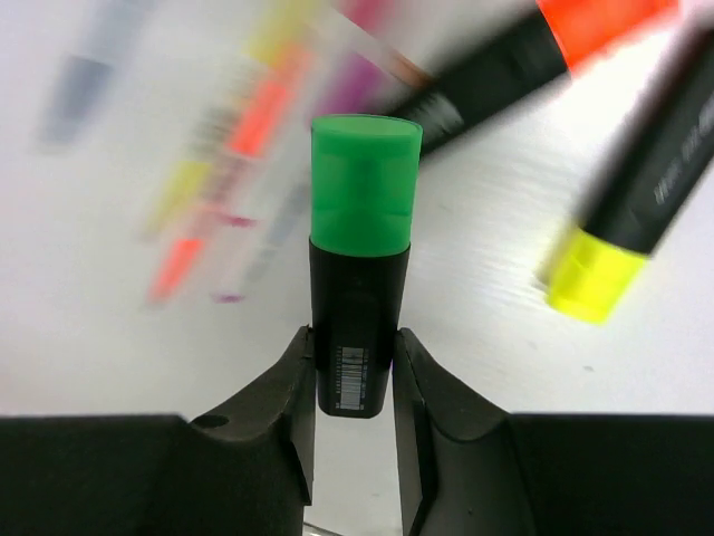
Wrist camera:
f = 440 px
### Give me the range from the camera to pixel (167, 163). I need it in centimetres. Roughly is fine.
around 20 centimetres

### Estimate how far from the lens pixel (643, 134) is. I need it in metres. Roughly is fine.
around 0.15 metres

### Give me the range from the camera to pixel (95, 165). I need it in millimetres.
around 205 millimetres

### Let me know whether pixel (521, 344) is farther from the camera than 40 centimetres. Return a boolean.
false

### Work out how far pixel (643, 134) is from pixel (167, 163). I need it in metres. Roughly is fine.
around 0.19 metres

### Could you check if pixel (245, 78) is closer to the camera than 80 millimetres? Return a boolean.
false

